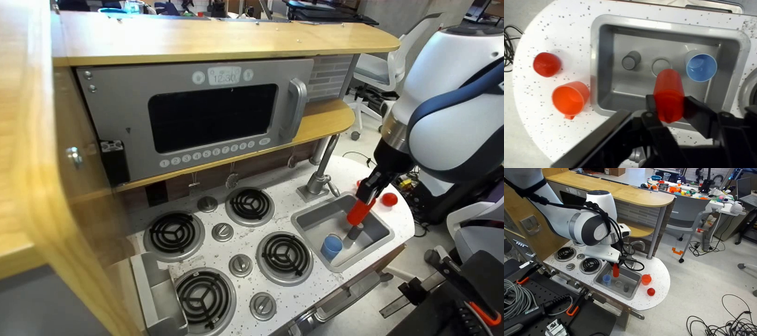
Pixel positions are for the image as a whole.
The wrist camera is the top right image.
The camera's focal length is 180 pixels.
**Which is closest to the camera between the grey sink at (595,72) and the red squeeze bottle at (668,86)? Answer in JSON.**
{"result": "red squeeze bottle"}

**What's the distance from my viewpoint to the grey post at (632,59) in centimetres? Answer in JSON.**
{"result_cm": 32.0}

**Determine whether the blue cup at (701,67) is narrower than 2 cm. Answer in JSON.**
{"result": false}

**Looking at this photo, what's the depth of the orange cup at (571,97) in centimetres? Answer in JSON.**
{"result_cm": 33.6}

